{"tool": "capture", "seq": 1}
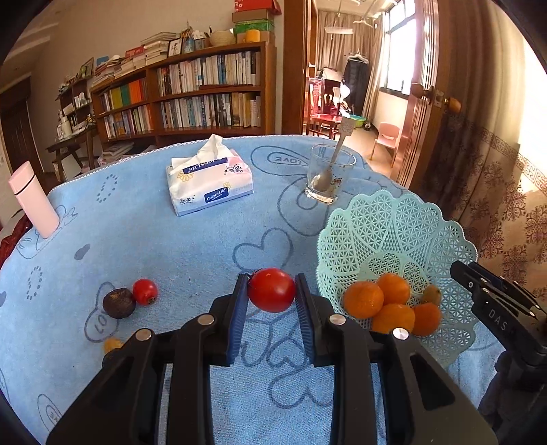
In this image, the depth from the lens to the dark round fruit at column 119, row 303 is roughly 16.5 cm.
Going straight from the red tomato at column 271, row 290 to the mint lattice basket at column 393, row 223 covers 21.6 cm.
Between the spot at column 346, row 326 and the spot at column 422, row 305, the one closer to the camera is the spot at column 346, row 326.
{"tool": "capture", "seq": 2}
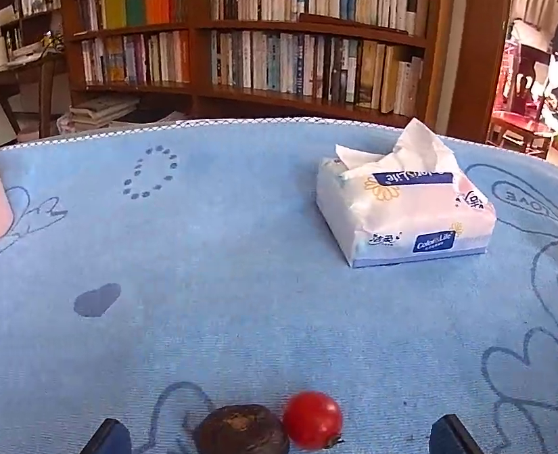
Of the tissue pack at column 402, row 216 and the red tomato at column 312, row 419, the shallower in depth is the red tomato.
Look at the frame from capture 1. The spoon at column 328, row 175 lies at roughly 29.1 cm from the camera.
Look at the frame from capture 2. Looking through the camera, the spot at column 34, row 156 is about 40.2 cm away.
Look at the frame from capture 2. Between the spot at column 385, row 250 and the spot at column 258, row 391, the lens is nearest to the spot at column 258, row 391.
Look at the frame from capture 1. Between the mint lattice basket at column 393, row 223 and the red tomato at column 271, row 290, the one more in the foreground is the red tomato.
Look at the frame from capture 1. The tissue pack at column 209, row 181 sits 28.6 cm from the camera.
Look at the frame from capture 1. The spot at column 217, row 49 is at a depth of 81.4 cm.
